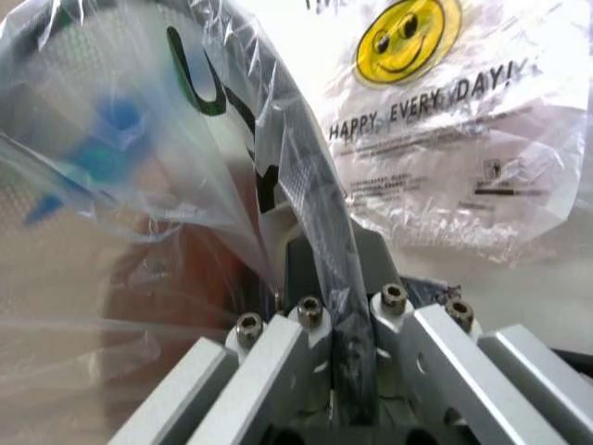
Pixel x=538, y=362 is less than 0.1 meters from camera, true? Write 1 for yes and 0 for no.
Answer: 1
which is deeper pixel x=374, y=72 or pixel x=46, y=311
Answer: Probably pixel x=374, y=72.
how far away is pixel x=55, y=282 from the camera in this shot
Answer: Pixel x=55, y=282 sits about 0.172 meters away.
